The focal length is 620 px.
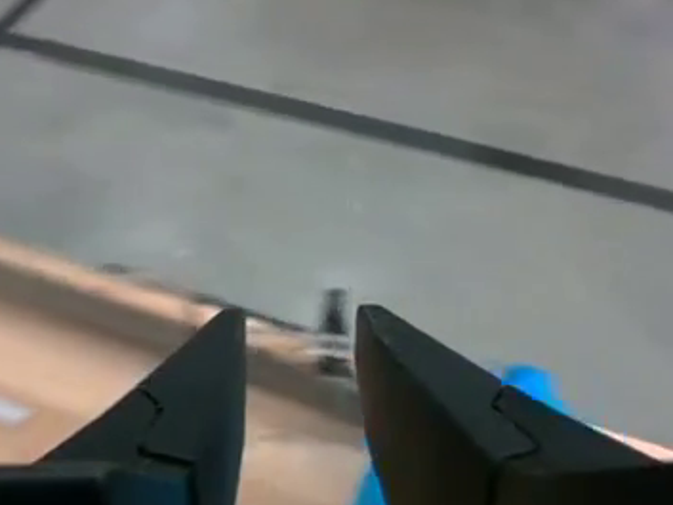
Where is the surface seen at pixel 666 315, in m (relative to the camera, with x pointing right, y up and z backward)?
(0.738, -0.141, -1.510)

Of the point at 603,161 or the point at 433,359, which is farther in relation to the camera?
the point at 603,161

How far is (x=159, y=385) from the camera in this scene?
0.240ft

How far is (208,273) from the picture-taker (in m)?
1.434

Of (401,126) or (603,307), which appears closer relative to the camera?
(603,307)

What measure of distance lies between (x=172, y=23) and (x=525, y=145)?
115.4 centimetres

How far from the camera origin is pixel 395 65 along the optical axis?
1927mm

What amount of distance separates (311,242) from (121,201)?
498mm

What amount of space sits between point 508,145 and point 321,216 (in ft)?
1.919

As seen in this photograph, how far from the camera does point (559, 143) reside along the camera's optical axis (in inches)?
70.82

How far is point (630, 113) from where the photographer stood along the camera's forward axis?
6.231 feet

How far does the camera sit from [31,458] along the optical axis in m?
0.341

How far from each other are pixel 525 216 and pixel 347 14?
0.922 m

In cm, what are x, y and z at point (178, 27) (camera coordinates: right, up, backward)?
(-51.4, 73.0, -194.2)

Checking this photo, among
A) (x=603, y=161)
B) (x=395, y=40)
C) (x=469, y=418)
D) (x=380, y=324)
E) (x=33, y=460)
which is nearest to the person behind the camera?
(x=469, y=418)

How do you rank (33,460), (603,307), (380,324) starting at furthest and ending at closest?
(603,307) → (33,460) → (380,324)

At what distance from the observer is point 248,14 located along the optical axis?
2.012m

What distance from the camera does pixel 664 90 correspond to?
6.460ft

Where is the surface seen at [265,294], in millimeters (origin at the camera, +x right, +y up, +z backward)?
(-165, -95, -1419)

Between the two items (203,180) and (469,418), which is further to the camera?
(203,180)

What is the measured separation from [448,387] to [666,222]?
1.790m

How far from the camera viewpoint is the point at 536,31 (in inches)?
82.07

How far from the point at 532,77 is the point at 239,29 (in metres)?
0.922
